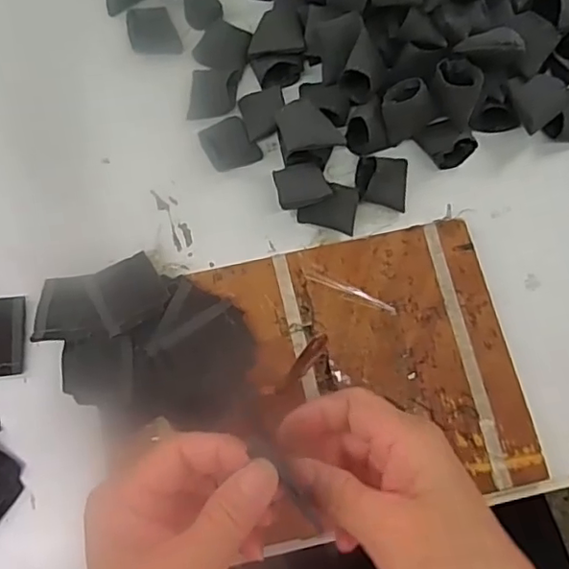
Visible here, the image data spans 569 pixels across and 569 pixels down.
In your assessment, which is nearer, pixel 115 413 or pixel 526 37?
pixel 115 413

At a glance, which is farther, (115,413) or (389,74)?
(389,74)

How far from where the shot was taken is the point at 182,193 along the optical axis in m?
0.42

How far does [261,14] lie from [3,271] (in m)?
0.28

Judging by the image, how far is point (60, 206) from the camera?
0.41 metres

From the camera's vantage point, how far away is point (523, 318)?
0.43m

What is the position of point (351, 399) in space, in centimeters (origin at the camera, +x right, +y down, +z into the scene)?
(3.1, 5.3, 28.0)

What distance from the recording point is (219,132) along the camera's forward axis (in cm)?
43.0

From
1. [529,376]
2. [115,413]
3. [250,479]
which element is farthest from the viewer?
[529,376]

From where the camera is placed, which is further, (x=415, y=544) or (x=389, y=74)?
(x=389, y=74)

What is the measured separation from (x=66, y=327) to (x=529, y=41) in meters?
0.38

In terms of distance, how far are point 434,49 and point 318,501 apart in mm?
317

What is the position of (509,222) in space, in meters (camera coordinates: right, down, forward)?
(0.163, -0.047, 0.438)

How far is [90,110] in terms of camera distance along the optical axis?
1.427ft

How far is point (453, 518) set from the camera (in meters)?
0.24

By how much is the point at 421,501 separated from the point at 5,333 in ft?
0.94

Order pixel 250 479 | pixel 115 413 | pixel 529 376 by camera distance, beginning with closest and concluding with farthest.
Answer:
1. pixel 250 479
2. pixel 115 413
3. pixel 529 376

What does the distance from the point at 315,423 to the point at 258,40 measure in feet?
0.96

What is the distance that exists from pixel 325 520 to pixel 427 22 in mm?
327

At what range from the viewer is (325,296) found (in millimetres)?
403

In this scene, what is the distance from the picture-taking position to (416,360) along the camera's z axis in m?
0.40

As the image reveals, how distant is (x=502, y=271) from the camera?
0.43m

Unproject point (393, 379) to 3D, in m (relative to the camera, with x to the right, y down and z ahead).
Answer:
(0.071, 0.062, 0.396)
